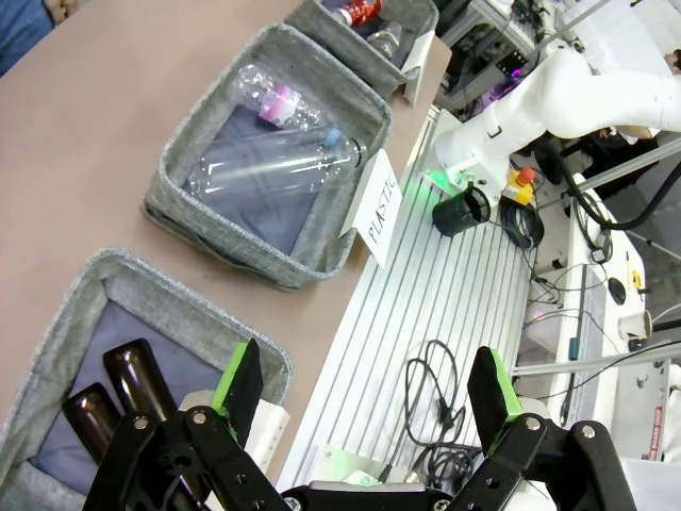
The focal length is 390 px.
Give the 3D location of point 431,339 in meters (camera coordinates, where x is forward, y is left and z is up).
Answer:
(0.744, -0.181, -0.155)

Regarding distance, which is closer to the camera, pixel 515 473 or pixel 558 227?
pixel 515 473

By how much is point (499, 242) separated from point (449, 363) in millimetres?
358

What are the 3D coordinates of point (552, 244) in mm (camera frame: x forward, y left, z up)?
(1154, -708, 56)

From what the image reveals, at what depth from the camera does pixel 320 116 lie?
545 mm

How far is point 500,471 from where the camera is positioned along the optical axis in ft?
0.252

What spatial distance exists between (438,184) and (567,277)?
0.418 m

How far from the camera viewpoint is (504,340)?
2.783 ft

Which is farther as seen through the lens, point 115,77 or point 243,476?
point 115,77

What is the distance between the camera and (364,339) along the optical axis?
67.1 centimetres

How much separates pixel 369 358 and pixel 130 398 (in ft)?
1.428

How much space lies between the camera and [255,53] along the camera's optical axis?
0.461 meters

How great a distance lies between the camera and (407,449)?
2.141 ft

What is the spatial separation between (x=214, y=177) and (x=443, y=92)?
1868 millimetres

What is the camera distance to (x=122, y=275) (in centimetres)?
33.8

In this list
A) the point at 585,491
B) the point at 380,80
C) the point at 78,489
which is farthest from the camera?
the point at 380,80

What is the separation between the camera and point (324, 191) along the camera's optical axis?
0.530 metres

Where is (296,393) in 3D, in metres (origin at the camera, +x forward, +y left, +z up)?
(0.455, 0.054, -0.163)

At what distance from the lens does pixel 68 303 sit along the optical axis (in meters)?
0.270

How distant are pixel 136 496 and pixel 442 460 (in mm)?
723

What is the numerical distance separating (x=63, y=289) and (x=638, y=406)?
4.017 feet

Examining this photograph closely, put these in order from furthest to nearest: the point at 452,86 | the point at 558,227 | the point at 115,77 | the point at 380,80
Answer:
the point at 452,86, the point at 558,227, the point at 380,80, the point at 115,77

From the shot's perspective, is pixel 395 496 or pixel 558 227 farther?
pixel 558 227
